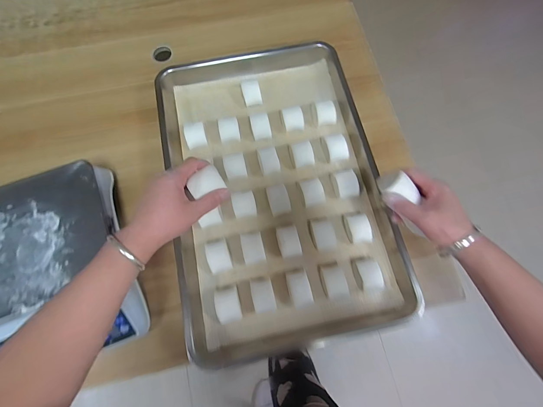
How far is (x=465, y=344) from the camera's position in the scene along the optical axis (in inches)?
19.64

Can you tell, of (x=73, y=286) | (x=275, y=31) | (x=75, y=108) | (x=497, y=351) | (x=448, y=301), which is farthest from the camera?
(x=275, y=31)

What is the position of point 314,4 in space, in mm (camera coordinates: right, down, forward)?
(110, -505, 727)

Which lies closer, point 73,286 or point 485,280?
point 73,286

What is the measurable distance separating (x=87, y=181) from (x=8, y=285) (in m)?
0.196

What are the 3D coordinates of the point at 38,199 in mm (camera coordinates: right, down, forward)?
(-398, -6, 491)

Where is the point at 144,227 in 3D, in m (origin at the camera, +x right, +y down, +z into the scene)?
(-0.144, 0.028, 0.325)

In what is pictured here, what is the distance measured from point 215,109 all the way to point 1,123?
0.483m

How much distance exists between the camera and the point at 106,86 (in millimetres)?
689

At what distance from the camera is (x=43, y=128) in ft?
2.165

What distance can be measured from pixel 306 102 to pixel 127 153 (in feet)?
1.351

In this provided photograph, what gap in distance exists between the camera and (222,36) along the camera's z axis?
0.740 m

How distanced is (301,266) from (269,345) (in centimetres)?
14.9

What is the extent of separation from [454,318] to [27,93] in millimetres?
1026

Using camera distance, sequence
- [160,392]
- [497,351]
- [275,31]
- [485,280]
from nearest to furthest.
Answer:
[485,280], [497,351], [275,31], [160,392]

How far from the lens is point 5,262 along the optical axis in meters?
0.458

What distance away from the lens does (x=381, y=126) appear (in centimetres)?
65.3

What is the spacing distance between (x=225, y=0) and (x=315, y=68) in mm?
328

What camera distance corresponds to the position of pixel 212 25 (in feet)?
2.428

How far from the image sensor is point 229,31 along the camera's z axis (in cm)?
74.3

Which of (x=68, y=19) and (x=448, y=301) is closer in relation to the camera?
(x=448, y=301)

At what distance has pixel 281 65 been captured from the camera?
2.198 feet

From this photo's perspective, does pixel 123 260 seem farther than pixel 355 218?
No
